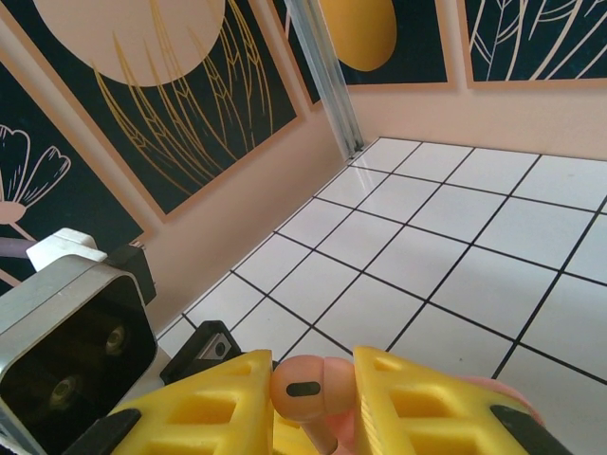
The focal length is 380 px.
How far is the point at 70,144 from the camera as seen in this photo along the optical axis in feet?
1.640

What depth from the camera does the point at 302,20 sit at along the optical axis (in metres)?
0.655

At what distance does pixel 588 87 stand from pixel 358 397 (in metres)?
0.536

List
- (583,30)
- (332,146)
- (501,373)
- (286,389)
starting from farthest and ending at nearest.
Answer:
(332,146) → (583,30) → (501,373) → (286,389)

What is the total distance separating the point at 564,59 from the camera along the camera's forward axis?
44.3cm

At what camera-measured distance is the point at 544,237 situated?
43.2 centimetres

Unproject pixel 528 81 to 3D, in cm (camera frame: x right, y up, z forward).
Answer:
(29.7, 19.7, 48.8)

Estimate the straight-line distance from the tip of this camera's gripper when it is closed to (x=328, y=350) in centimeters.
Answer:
35.5

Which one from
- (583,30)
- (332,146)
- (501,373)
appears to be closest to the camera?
(501,373)

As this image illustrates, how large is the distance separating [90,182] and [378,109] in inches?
20.05

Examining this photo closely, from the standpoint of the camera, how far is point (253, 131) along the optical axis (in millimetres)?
669

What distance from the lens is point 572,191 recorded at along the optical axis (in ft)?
1.528

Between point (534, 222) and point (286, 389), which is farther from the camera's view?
point (534, 222)

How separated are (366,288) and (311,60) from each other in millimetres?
452

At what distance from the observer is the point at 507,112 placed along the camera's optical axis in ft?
1.756

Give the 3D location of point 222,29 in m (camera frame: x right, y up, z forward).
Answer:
(-0.128, 0.319, 0.589)

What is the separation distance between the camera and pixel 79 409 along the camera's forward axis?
0.100 m

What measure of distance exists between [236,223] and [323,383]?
61.5cm

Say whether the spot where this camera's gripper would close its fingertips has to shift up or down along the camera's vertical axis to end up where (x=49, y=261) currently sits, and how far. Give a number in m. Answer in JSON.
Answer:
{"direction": "up", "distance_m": 0.024}

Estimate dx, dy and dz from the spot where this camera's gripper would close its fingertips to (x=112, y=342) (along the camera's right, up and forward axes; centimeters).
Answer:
(-5.6, 0.3, 1.3)

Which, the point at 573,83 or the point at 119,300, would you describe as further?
the point at 573,83

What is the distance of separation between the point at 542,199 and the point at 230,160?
0.477m

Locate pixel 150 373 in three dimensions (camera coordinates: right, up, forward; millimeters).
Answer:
(-58, -54, 140)

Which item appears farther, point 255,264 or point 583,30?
point 255,264

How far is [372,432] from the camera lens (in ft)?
0.201

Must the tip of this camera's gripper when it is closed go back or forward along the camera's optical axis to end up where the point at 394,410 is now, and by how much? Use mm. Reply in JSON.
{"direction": "back", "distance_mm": 31}

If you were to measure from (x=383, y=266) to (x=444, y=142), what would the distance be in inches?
11.53
